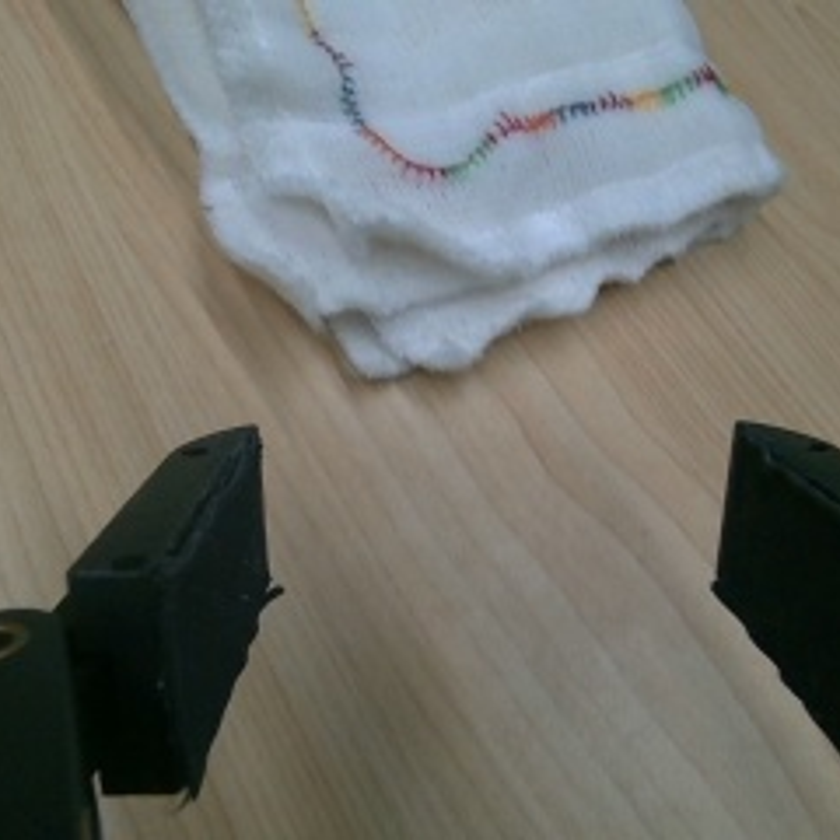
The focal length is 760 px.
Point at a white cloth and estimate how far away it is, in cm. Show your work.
Position in the image: (470, 152)
Edge pixels: (204, 189), (771, 189)
Size in the image = 771 - 204 = 567 px
Real size ~ 13.9 cm
Distance = focal length * real size / size in the image = 760 * 13.9 / 567 = 18.6 cm
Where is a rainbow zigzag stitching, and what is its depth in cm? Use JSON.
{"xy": [659, 96], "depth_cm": 18.8}
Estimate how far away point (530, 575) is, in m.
0.155
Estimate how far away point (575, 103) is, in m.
0.183
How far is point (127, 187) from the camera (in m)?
0.169
